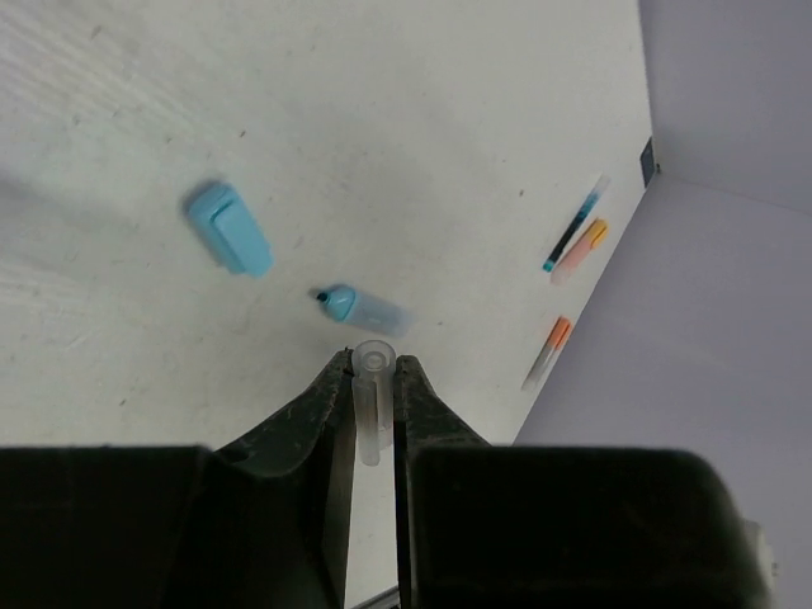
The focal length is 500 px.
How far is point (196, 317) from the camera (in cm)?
24.6
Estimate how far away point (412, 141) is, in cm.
31.3
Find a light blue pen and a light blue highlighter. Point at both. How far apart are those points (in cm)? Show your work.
Light blue pen: at (593, 197), depth ~ 59.4 cm
Light blue highlighter: at (221, 216), depth ~ 21.3 cm
Difference in the image plane ~ 32.5 cm
Depth difference = 59.4 - 21.3 = 38.1 cm
Straight-line distance = sqrt(difference in the image plane**2 + depth difference**2) = sqrt(32.5**2 + 38.1**2) = 50.1 cm
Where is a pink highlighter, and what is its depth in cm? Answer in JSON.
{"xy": [593, 235], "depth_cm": 63.0}
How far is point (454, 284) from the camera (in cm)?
43.1
